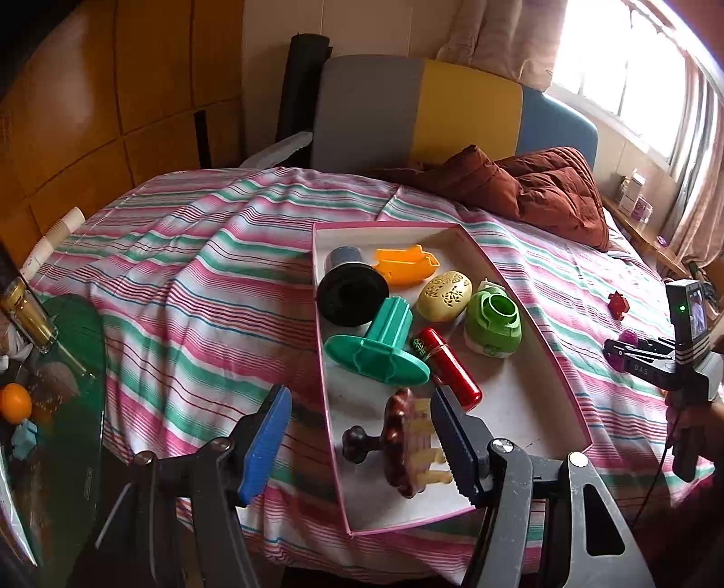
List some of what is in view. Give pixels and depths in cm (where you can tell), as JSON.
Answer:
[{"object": "cream egg", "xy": [445, 289], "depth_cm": 24.1}, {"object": "orange", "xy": [13, 402]}, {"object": "teal spool", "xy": [380, 343], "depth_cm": 18.4}, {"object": "black cap", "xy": [353, 294], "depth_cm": 22.5}, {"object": "red tube", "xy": [448, 368], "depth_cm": 19.2}, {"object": "jar", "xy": [27, 312]}]

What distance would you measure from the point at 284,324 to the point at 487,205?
409 mm

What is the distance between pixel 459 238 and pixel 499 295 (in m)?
0.137

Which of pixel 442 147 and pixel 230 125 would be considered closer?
pixel 442 147

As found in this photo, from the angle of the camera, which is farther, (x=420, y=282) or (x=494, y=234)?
(x=494, y=234)

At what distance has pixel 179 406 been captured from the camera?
17.5 cm

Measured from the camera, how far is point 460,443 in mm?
79

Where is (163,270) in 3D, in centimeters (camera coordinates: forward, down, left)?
(29.3, -6.0, 25.6)

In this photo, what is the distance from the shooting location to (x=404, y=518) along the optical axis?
0.461ft

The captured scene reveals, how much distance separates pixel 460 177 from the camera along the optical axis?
416mm

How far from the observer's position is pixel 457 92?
69.7 cm

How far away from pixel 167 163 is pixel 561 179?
126.9cm

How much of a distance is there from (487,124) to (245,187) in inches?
33.59

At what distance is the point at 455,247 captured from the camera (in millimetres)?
338

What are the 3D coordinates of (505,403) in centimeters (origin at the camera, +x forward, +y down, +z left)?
(19.8, 7.2, -12.0)

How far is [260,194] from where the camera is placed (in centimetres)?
42.0

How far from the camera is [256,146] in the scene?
1.199 metres

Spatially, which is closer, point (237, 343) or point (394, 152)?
point (237, 343)
